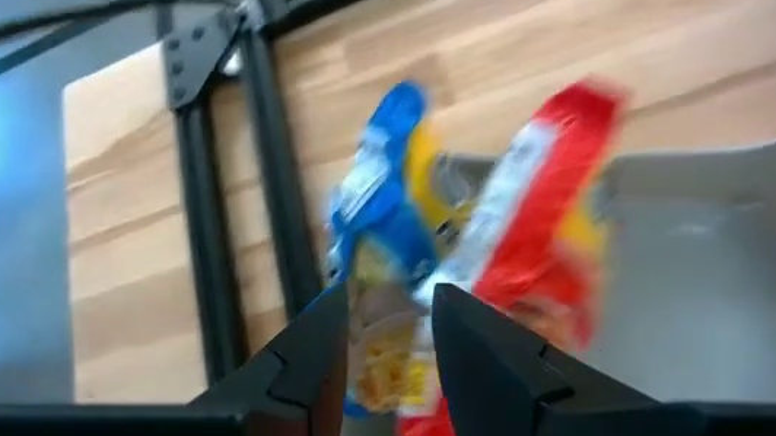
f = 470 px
**Question:** In the camera image, the red packet at (540, 204) is present on which side of the yellow-and-blue noodle packet at (385, 204): left or right? Answer in JSON.
**Answer:** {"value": "right"}

**Question:** Which piece, left or right, would the red packet at (540, 204) land in if the picture were sliced top to bottom at a point between the yellow-and-blue noodle packet at (385, 204) and the red packet at (540, 204)? Answer in JSON.
**Answer:** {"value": "right"}

**Question:** Which way should the camera turn, left or right, for the bin at (708, 232) to leave the frame before whatever is at the centre of the current view does? Answer in JSON.
**Answer:** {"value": "left"}

